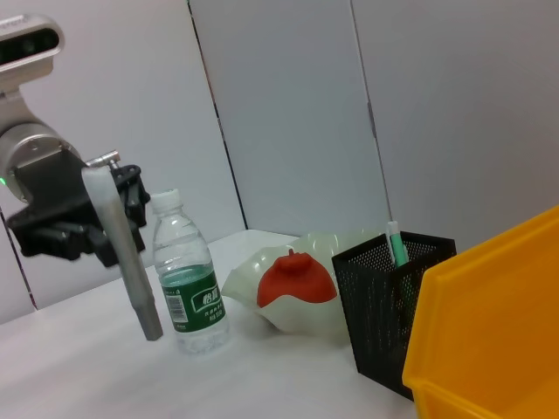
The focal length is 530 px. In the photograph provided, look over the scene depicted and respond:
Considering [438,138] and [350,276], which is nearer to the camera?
[350,276]

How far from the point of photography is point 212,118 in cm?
100.9

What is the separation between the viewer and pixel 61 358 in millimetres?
653

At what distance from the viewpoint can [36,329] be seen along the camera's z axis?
0.779 meters

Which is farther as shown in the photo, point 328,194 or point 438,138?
point 328,194

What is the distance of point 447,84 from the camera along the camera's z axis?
1.906ft

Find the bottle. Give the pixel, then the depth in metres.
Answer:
(190,283), 0.556 metres

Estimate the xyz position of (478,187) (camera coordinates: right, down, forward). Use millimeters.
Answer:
(214, -26, 590)

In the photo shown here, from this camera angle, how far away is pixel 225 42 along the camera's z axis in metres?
0.910

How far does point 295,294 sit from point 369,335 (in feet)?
0.483

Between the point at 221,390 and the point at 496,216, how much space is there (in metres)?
0.344

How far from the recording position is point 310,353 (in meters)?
0.522

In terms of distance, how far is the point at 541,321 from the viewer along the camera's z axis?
0.397 m

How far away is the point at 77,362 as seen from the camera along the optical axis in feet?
2.069

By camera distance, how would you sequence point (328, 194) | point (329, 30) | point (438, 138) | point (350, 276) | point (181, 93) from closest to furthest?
point (350, 276)
point (438, 138)
point (329, 30)
point (328, 194)
point (181, 93)

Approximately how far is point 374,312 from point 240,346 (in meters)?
0.203

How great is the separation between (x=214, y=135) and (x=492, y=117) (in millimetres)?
582

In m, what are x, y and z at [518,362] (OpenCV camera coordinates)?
(0.168, 0.110, 0.385)
